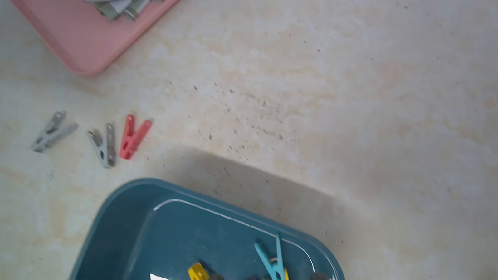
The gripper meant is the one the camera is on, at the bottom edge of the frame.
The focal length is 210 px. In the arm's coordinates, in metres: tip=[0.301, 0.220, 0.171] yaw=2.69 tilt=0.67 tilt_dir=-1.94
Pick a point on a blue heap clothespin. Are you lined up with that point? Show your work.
Blue heap clothespin: at (273, 265)
Going straight down, the gripper lands at: (278, 231)
Error right in the image ≈ -0.004 m
Error up in the image ≈ -0.033 m
Image right, in the arm's axes = (cos(yaw), sin(yaw)) = (cos(2.69), sin(2.69)) = (-0.900, 0.436)
Image up, in the arm's axes = (-sin(yaw), cos(yaw)) = (-0.436, -0.900)
Move = error right × image right + error up × image up = -0.004 × (-0.900, 0.436) + (-0.033) × (-0.436, -0.900) = (0.018, 0.028) m
New position = tip + move = (0.301, 0.220) + (0.018, 0.028) = (0.319, 0.248) m
Distance to move = √(0.018² + 0.028²) = 0.033 m
Lined up (within 0.02 m)? 0.033 ≥ 0.02, so no
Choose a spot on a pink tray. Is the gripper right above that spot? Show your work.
Pink tray: at (88, 40)
Going straight down, the gripper lands at: (278, 231)
Error right in the image ≈ -0.281 m
Error up in the image ≈ 0.247 m
Image right, in the arm's axes = (cos(yaw), sin(yaw)) = (cos(2.69), sin(2.69)) = (-0.900, 0.436)
Image up, in the arm's axes = (-sin(yaw), cos(yaw)) = (-0.436, -0.900)
Move = error right × image right + error up × image up = -0.281 × (-0.900, 0.436) + 0.247 × (-0.436, -0.900) = (0.145, -0.345) m
New position = tip + move = (0.301, 0.220) + (0.145, -0.345) = (0.446, -0.125) m
Distance to move = √(0.145² + (-0.345)²) = 0.374 m
Lined up (within 0.02 m)? 0.374 ≥ 0.02, so no
